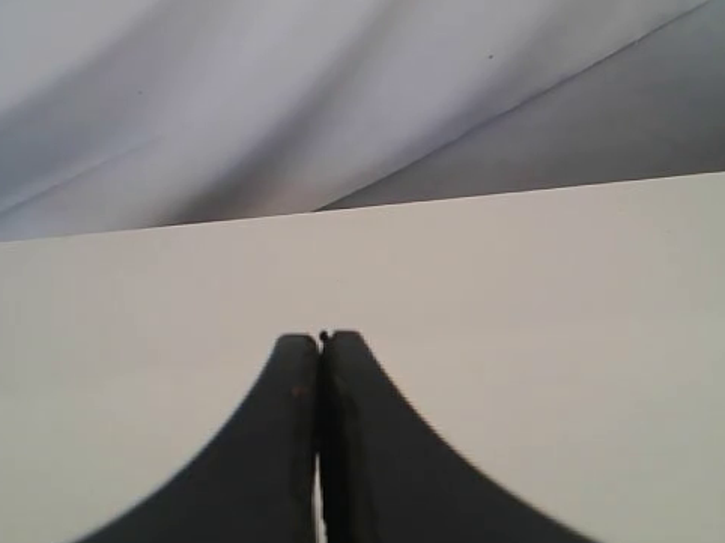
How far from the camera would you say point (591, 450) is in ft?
1.356

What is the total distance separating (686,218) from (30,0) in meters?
0.669

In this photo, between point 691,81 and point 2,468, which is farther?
point 691,81

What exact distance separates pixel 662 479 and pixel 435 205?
1.258 ft

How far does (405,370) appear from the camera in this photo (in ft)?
1.605

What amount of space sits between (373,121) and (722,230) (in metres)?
0.430

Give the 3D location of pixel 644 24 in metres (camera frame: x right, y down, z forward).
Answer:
(0.340, -0.299, 0.910)

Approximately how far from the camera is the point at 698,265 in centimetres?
57.7

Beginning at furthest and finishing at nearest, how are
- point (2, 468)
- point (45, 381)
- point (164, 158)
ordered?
point (164, 158) → point (45, 381) → point (2, 468)

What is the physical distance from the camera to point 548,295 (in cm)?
55.7

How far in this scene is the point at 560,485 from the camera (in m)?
0.394

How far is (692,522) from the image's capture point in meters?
0.368

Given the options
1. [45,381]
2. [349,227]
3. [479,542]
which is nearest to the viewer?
[479,542]

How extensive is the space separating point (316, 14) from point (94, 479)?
0.573 metres

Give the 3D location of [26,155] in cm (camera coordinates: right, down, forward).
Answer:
(-38.5, -13.2, 82.2)

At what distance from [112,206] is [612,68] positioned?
645mm

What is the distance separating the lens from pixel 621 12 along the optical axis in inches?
35.24

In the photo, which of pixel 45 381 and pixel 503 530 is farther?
pixel 45 381

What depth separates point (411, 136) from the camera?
3.065 ft

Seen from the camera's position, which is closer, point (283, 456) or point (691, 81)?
point (283, 456)

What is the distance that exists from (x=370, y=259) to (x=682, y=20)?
0.557 m

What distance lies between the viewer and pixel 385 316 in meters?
0.551

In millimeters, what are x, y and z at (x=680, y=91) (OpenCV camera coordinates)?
(405, -232, 969)
